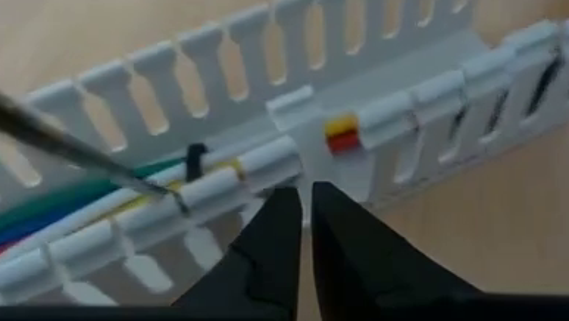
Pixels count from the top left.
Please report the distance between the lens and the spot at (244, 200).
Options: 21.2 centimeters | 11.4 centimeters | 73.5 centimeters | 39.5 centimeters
11.4 centimeters
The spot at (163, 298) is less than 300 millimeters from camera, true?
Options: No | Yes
Yes
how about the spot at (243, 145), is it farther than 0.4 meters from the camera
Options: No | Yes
No
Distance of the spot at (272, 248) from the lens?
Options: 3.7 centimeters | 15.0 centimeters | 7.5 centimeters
7.5 centimeters
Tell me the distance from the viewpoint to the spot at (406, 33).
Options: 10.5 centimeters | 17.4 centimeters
17.4 centimeters
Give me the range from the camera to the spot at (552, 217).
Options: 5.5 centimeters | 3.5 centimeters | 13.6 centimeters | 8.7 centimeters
13.6 centimeters
